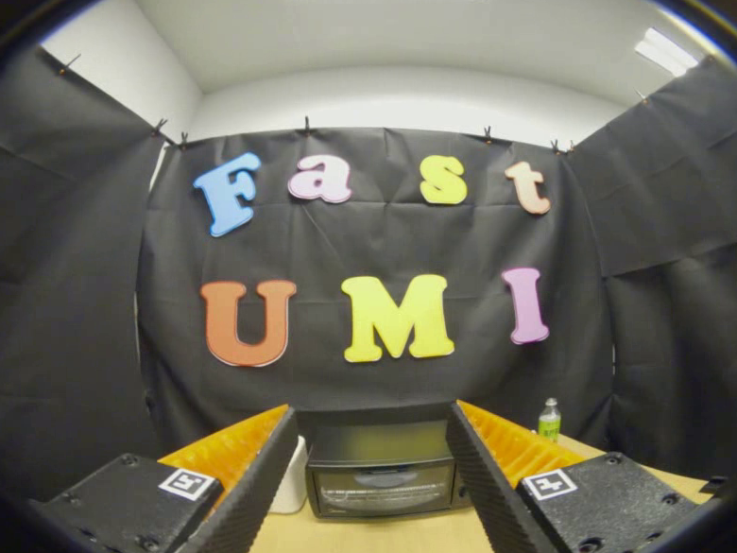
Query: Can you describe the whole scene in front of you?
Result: I'm looking at a light wooden table with a black toaster oven between my two gripper fingers, a white object to its left and a bottle with a green label to its right. Behind the table, black cloth is hung up with clips, and large colorful letters on it spell "Fast UMI". Above the cloth I can see a white wall and ceiling with a light.
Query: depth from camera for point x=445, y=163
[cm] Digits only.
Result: 113.6
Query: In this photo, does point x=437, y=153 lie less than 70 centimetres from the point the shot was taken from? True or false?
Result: false
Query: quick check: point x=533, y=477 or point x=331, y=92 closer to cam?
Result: point x=533, y=477
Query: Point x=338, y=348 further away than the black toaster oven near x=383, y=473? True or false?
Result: true
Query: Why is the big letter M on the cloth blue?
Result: The letter M isn't blue; it's yellow.
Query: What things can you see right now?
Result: I see a black toaster oven, a bottle with a green label, a white object, a table, colorful letters on black cloth, a ceiling light and my gripper fingers.
